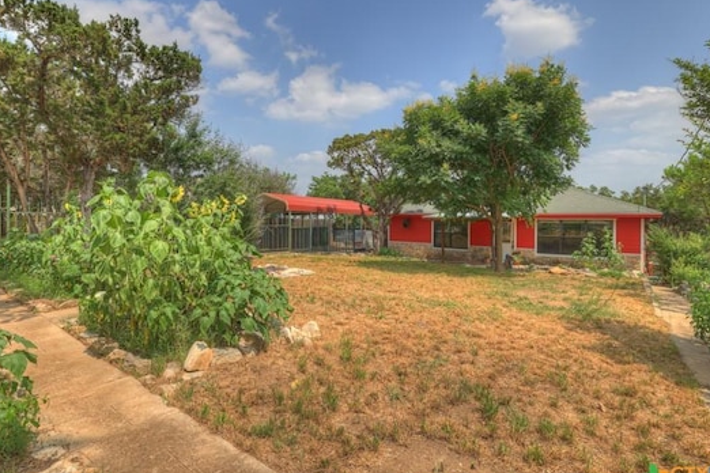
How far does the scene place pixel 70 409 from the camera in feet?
9.68

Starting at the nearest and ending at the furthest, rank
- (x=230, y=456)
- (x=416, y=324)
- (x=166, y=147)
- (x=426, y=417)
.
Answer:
(x=230, y=456)
(x=426, y=417)
(x=416, y=324)
(x=166, y=147)

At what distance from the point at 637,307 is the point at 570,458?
704 cm

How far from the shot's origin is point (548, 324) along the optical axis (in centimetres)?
639

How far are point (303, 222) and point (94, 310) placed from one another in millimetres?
17313

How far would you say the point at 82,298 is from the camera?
452cm

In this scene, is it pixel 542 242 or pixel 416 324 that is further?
pixel 542 242

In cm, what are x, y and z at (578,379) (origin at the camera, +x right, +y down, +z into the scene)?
(222, 142, 407)

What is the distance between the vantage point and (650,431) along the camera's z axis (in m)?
3.14

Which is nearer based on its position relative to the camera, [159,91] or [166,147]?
[159,91]

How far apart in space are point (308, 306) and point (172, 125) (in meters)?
10.4

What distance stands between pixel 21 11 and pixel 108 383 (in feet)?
39.0

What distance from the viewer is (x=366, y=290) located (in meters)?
8.86

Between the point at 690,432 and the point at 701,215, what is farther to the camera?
the point at 701,215

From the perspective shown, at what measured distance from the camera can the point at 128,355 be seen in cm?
393

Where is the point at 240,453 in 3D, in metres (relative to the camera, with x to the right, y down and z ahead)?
(-0.75, 1.39, 2.50)

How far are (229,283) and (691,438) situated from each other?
13.2 feet

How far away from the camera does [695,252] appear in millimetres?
11768

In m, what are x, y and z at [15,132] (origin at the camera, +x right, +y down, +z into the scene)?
(-11.33, -3.48, 11.91)

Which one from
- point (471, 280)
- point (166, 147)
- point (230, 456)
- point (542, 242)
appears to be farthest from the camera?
point (542, 242)

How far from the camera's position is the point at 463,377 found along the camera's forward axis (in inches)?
156

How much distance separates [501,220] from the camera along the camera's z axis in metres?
14.4

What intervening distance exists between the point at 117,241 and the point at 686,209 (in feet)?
81.7
